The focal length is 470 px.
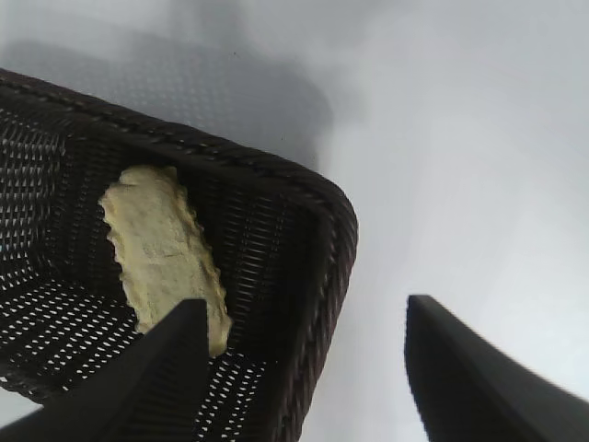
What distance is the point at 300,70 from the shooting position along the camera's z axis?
1.138 ft

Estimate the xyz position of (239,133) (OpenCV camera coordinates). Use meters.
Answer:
(-0.043, -0.058, 0.351)

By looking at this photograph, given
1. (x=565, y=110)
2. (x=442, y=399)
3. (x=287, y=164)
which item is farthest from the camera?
(x=565, y=110)

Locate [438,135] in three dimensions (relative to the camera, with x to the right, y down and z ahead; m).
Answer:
(0.101, -0.053, 0.338)

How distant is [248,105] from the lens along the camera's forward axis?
348 millimetres

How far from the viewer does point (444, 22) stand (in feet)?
1.086

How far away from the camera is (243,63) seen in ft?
1.136

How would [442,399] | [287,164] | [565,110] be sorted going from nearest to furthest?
[442,399]
[287,164]
[565,110]

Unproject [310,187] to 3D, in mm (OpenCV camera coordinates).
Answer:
(6, -11, 225)

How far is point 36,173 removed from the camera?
1.112 ft

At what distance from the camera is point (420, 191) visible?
0.342 meters

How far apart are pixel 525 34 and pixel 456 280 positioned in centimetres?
17.5

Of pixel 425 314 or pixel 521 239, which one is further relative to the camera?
pixel 521 239

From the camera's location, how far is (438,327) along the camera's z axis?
0.324ft

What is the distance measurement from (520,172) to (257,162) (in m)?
0.198

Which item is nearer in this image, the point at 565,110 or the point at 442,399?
the point at 442,399

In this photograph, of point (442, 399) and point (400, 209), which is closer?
point (442, 399)

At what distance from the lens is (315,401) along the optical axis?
0.360 metres

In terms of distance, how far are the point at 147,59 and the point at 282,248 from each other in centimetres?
17.5

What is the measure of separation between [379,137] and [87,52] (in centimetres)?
23.0

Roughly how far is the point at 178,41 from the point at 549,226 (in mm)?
295

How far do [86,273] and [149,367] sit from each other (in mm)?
297

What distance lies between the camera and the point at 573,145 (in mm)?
321
